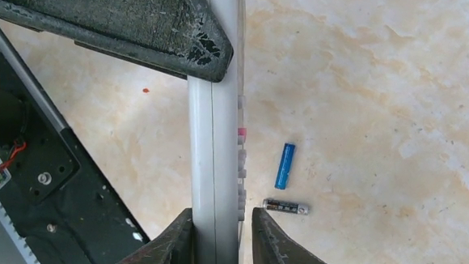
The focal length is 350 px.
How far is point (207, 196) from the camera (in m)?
0.120
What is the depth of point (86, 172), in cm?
37.5
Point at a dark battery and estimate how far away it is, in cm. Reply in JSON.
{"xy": [275, 205], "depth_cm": 32.2}
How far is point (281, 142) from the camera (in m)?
0.333
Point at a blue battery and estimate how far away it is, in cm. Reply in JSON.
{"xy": [289, 147], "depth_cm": 32.3}
